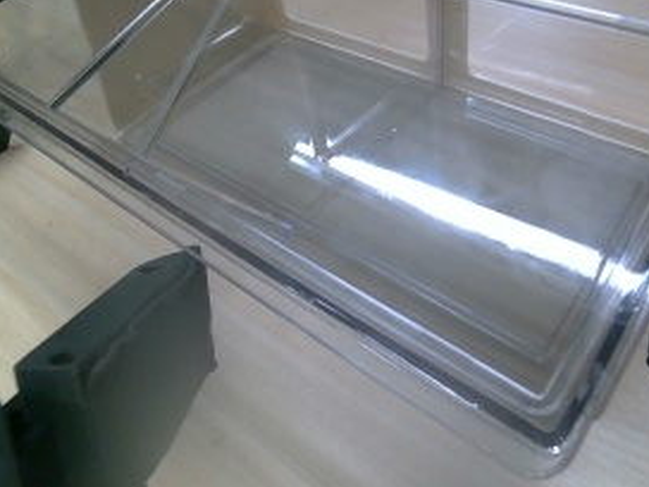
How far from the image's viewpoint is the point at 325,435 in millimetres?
175

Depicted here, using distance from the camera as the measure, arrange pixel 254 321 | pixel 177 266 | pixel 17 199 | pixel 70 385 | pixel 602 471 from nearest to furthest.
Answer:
1. pixel 70 385
2. pixel 177 266
3. pixel 602 471
4. pixel 254 321
5. pixel 17 199

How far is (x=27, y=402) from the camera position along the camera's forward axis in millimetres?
65

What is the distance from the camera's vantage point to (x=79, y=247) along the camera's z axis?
10.04 inches

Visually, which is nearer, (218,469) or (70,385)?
(70,385)

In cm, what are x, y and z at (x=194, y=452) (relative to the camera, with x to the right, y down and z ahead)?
(-4.3, 7.0, 18.1)

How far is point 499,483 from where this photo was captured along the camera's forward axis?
15.4 cm

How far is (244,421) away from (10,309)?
0.12m

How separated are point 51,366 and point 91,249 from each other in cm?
20.3

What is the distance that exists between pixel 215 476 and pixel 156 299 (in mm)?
119

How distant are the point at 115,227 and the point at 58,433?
20.6 centimetres

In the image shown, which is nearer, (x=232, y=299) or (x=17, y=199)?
(x=232, y=299)

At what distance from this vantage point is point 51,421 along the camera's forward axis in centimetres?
6.5

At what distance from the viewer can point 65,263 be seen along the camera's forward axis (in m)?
0.25

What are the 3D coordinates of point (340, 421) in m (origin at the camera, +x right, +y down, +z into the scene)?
(0.006, 0.060, 0.177)

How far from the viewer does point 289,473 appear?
170mm

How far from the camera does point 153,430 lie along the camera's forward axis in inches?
3.07

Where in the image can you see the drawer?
(442, 213)
